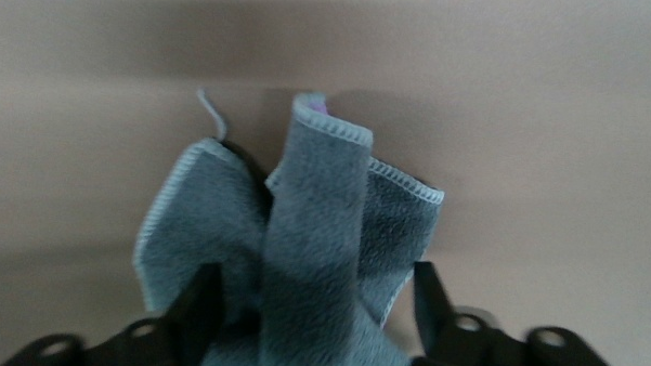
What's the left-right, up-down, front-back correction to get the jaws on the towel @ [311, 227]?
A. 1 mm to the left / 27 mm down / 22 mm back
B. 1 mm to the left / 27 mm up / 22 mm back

B

